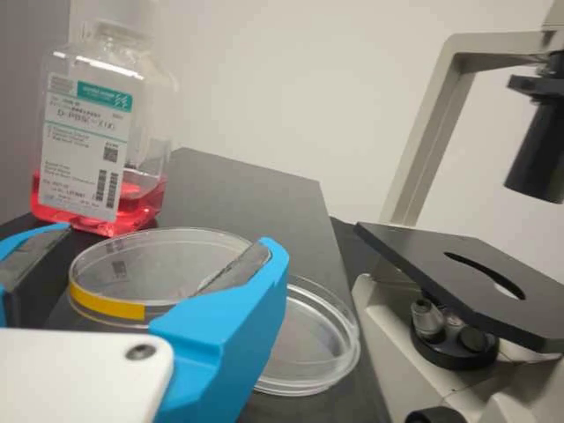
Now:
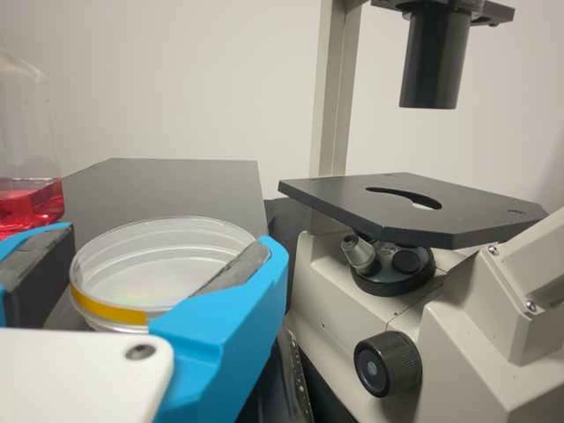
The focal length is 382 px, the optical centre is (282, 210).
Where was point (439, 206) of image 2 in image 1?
[523, 296]
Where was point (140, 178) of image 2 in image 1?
[219, 184]
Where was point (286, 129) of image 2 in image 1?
[345, 153]
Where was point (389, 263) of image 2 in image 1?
[454, 335]
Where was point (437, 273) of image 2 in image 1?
[499, 358]
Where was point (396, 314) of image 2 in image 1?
[453, 390]
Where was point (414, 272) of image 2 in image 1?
[479, 353]
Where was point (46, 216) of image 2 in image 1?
[147, 210]
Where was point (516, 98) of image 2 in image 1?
out of view
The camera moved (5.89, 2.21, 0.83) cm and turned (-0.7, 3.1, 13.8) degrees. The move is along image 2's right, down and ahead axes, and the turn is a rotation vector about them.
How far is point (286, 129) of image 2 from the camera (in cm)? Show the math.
Same point in image 1: (345, 153)
Lens distortion: small
Corrected for the turn = (345, 153) rotated by (0.7, -3.1, -13.8) degrees = (308, 138)
Disparity in x = 308 − 286 = 22 px
Pixels from centre = 308 − 282 = 26 px
Depth = (focal length × move right − pixels from centre × move ahead) / disparity = (382 × 5.89 − 26 × 0.83) / 22 = (2249.98 − 21.58) / 22 = 2228.4 / 22 = 101.3 cm
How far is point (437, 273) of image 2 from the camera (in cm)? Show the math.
Same point in image 1: (499, 358)
Lens distortion: small
Corrected for the turn = (499, 358) rotated by (0.7, -3.1, -13.8) degrees = (499, 297)
Disparity in x = 499 − 437 = 62 px
Pixels from centre = 499 − 282 = 217 px
Depth = (focal length × move right − pixels from centre × move ahead) / disparity = (382 × 5.89 − 217 × 0.83) / 62 = (2249.98 − 180.11) / 62 = 2069.87 / 62 = 33.4 cm
